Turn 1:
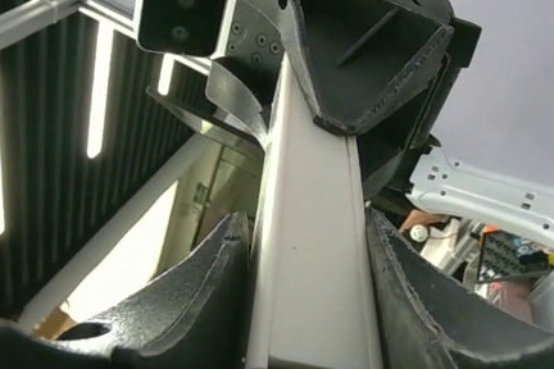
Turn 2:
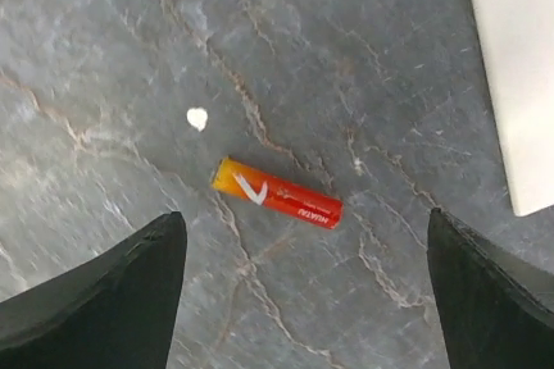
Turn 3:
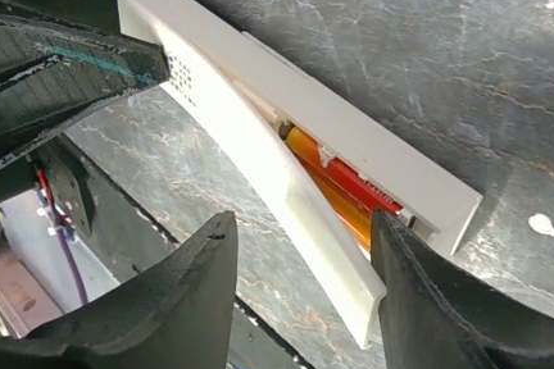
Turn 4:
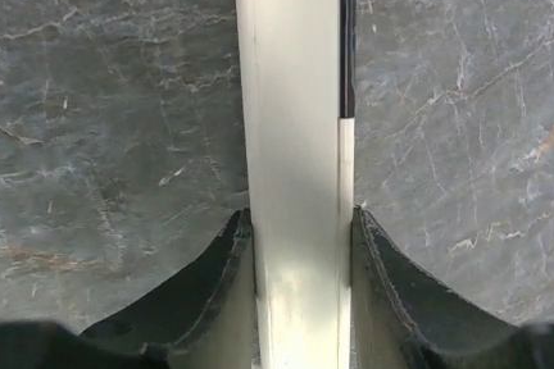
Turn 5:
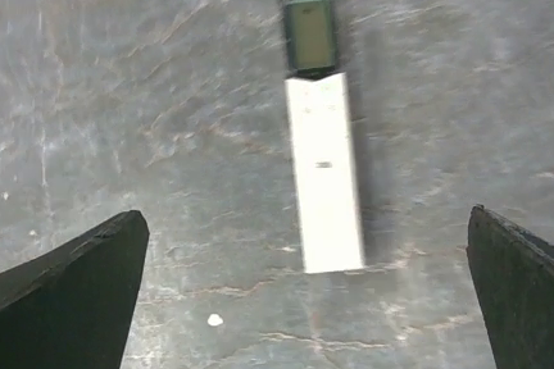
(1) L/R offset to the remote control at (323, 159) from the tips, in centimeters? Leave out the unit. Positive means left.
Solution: -0.9
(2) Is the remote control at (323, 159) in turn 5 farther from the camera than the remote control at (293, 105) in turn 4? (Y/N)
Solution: Y
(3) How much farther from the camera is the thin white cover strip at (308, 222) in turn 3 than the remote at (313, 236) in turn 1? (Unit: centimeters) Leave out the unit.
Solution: 2.2
